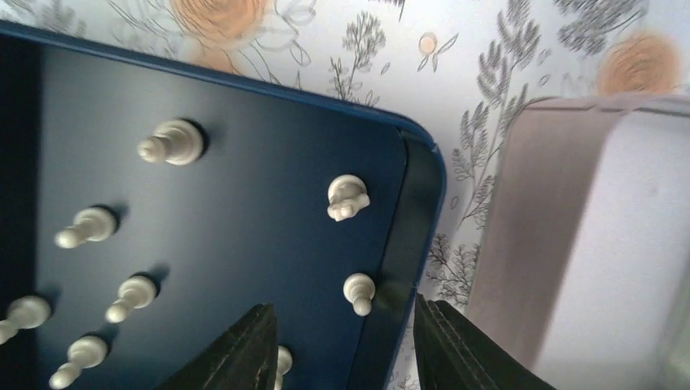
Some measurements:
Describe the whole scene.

A dark blue tray holds several small cream-coloured pieces that look like chess pieces, spread out across it. The surface around it has a floral and leafy pattern, and a pale pinkish container is on the right. Two dark gripper fingers reach in from the bottom edge.

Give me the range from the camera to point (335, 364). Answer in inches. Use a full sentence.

Measured from the camera, point (335, 364) is 7.4 inches away.

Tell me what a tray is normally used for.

Holding or carrying items.

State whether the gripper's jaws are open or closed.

The gripper's jaws are open, with a gap between them.

